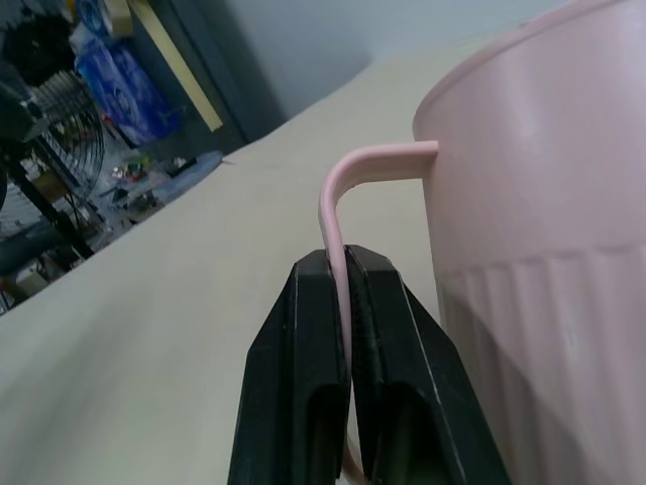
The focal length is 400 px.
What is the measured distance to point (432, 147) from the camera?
0.292 ft

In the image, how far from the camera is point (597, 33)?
0.069m

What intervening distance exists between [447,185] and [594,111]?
0.095 feet

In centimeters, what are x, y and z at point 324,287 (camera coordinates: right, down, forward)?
(0.1, 0.8, 7.1)

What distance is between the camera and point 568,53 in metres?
0.071

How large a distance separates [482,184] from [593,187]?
0.061 ft

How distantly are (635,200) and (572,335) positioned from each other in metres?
0.025

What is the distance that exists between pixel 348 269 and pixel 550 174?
42 mm

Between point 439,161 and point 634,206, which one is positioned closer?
point 634,206

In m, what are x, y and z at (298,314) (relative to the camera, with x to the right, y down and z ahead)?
(-0.003, 0.012, 0.066)

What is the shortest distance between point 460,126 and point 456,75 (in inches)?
0.49

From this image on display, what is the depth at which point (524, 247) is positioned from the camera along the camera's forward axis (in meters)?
0.074

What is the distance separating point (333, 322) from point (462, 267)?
3.5 cm

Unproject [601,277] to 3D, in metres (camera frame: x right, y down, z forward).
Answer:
(0.047, 0.006, 0.066)

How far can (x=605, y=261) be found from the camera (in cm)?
6.6

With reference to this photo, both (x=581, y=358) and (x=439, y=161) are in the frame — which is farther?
(x=439, y=161)

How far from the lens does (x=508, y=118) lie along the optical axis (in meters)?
0.077

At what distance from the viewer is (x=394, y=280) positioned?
0.075m

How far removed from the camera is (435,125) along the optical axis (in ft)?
0.293

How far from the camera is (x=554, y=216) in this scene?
0.071 metres
